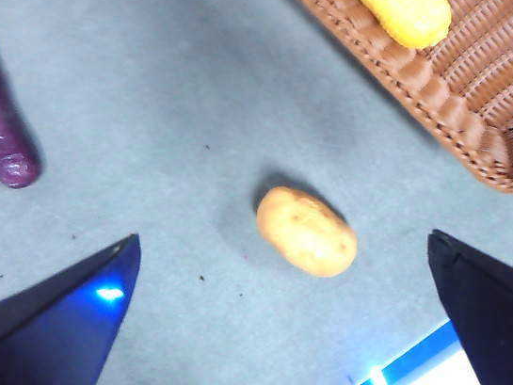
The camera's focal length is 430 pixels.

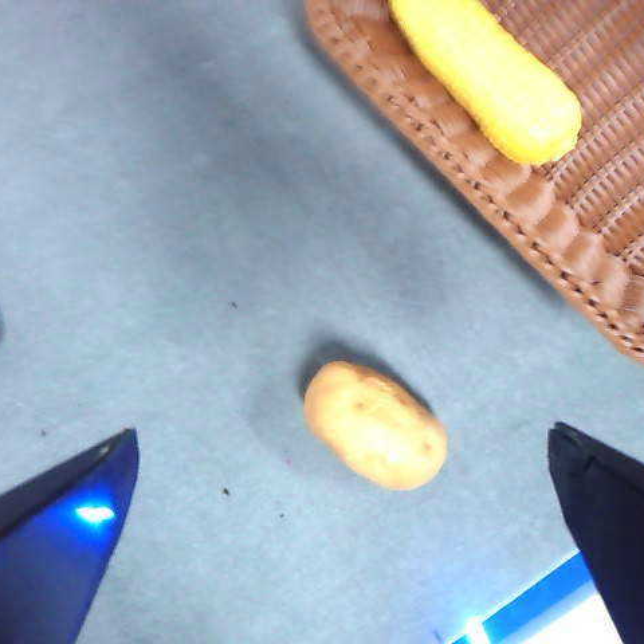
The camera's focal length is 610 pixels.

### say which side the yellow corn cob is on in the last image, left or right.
Right.

